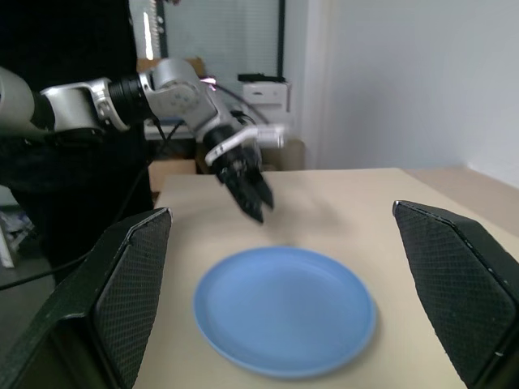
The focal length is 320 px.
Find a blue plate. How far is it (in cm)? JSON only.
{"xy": [283, 313], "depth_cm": 33.1}
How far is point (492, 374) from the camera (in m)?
0.062
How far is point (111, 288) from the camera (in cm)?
6.2
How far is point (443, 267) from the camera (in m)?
0.076
